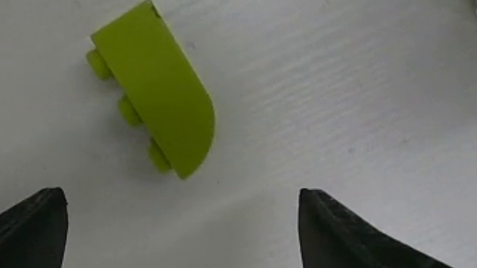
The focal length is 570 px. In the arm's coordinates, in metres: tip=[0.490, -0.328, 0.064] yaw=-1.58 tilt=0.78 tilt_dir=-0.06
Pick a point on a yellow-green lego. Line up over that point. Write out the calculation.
Yellow-green lego: pixel (137, 52)
Where the gripper would land: (177, 172)
Offset right in the picture ≈ -0.011 m
Offset up in the picture ≈ 0.038 m
Picture right, in the arm's axes = (cos(yaw), sin(yaw)) = (cos(-1.58), sin(-1.58)) = (-0.009, -1.000)
Picture up, in the arm's axes = (-sin(yaw), cos(yaw)) = (1.000, -0.009)
Move = offset right * picture right + offset up * picture up = -0.011 * (-0.009, -1.000) + 0.038 * (1.000, -0.009) = (0.038, 0.011) m
Target = tip + move = (0.490, -0.328) + (0.038, 0.011) = (0.528, -0.317) m
Distance to move = sqrt(0.038^2 + 0.011^2) = 0.040 m
Lined up to begin with (within 0.02 m)? 0.040 >= 0.02, so no
